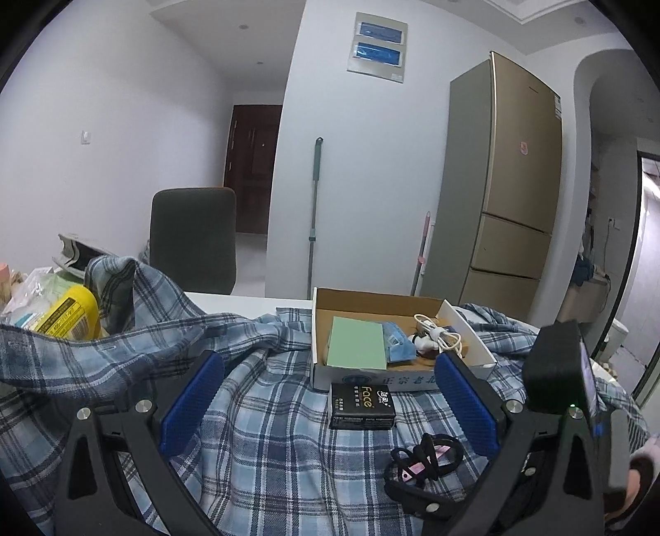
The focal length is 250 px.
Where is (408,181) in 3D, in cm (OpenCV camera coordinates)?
(45.0, -55.3, 132.4)

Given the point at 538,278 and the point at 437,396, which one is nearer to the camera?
the point at 437,396

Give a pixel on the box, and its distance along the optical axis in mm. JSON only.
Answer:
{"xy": [326, 375], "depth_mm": 254}

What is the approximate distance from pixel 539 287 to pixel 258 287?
231.0cm

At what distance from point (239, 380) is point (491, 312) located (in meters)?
0.53

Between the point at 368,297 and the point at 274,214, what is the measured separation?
107.5cm

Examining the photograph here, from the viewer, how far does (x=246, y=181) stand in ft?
11.91

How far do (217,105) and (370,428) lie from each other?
3890 mm

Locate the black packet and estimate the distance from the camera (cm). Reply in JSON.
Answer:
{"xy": [361, 400], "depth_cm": 23.1}

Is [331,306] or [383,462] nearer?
[383,462]

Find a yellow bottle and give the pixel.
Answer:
[68, 313]

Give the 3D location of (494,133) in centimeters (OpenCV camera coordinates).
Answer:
(69.9, -61.1, 77.3)

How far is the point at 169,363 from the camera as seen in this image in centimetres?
20.8

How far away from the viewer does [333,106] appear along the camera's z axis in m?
1.16

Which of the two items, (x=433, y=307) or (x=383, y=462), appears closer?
(x=383, y=462)

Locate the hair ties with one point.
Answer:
(425, 458)

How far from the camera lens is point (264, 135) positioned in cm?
337.7

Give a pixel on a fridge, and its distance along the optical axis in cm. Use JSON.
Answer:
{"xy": [503, 182], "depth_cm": 84.8}

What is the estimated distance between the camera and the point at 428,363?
326 millimetres

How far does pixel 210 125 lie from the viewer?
270.0cm

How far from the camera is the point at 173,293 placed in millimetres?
243

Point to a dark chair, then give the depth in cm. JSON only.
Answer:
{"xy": [192, 239], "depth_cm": 88.5}

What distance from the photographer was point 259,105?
319.9 cm
